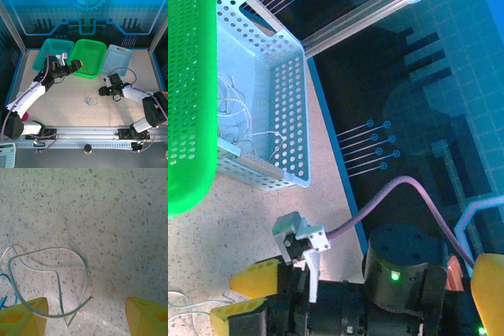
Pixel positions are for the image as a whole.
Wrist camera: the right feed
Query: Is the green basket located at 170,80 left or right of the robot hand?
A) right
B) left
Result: B
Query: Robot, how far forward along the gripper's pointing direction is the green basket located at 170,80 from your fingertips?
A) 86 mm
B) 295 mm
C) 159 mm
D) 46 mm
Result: B
